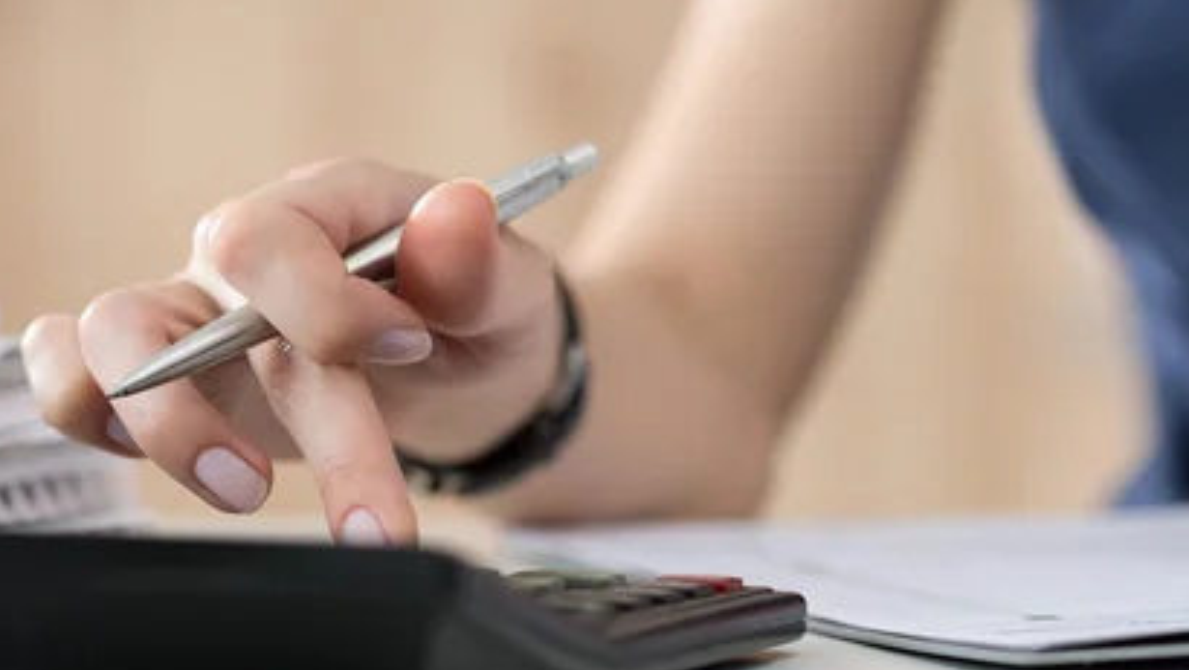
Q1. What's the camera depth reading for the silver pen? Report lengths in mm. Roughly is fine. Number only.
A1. 619

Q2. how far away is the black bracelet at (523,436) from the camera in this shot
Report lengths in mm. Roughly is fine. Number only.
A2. 831

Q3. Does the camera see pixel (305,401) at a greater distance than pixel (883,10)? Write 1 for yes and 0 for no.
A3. 0

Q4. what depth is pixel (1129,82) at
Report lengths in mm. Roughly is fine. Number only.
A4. 1014

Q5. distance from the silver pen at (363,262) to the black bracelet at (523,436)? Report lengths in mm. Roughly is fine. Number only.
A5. 215

